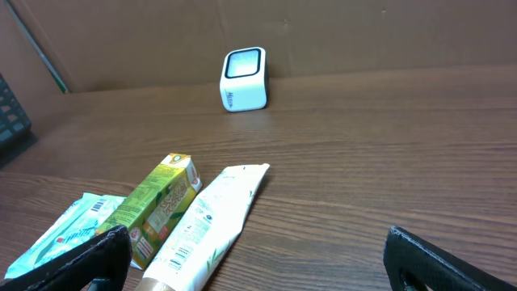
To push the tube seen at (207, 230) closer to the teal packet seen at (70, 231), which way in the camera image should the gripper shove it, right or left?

left

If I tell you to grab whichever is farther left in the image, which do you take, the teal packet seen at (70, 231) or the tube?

the teal packet

